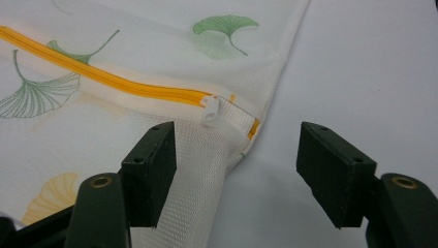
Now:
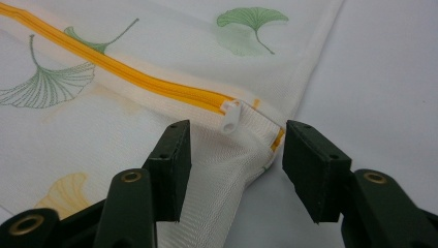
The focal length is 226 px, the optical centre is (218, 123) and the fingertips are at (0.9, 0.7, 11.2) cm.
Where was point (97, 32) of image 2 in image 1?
[80, 44]
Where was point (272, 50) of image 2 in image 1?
[245, 52]
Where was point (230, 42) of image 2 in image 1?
[207, 48]
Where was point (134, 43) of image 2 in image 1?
[116, 53]
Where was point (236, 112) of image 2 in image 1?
[214, 105]
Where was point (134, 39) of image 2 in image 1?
[116, 50]
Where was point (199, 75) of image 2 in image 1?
[180, 79]
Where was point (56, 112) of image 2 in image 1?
[44, 120]
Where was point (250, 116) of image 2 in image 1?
[228, 109]
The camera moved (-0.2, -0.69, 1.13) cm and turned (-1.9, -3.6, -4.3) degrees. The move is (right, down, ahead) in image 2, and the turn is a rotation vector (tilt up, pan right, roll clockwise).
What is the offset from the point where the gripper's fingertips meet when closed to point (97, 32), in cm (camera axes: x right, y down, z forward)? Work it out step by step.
Match in image 1: (80, 44)
Lens distortion: small
Corrected for the turn = (80, 44) rotated by (1.9, 3.6, 4.3) degrees = (104, 29)
Disparity in x = 104 - 97 = 7 px, too small to triangulate
Estimated depth ≈ 18.0 cm
Right of the camera ≈ -9.7 cm
Down from the camera ≈ -7.4 cm
Offset = (right, down, depth) - fingertips = (-9.7, -7.4, 18.0) - (0.9, 0.7, 11.2) = (-10.6, -8.1, 6.8) cm
Between the fingers? no
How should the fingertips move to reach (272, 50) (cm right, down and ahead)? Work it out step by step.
Match in image 1: (245, 52)
Lens distortion: small
Corrected for the turn = (245, 52) rotated by (1.9, 3.6, 4.3) degrees = (266, 46)
Disparity in x = 266 - 272 = -6 px, too small to triangulate
Estimated depth ≈ 16.5 cm
Right of the camera = (x - centre x) * depth / focal length = (272 - 218) * 16.5 / 226 = 3.9 cm
Down from the camera = (y - centre y) * depth / focal length = (50 - 123) * 16.5 / 226 = -5.3 cm
Offset = (right, down, depth) - fingertips = (3.9, -5.3, 16.5) - (0.9, 0.7, 11.2) = (3.0, -6.0, 5.3) cm
Between the fingers? no
